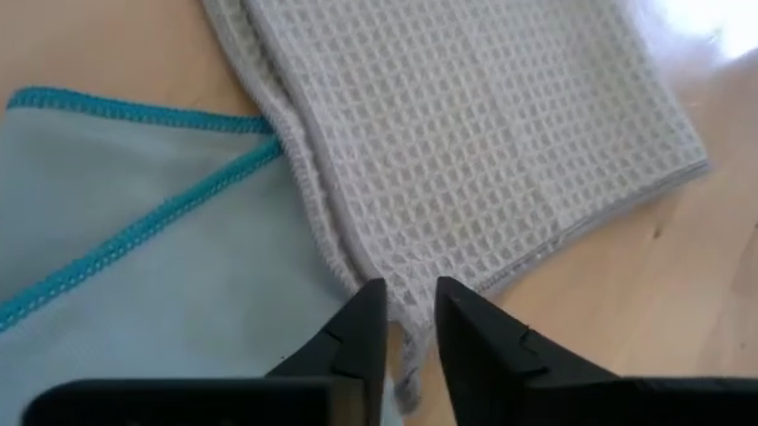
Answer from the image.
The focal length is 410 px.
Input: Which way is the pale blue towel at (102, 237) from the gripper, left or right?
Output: Left.
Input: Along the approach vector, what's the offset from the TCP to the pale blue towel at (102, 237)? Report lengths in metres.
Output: 0.023 metres.
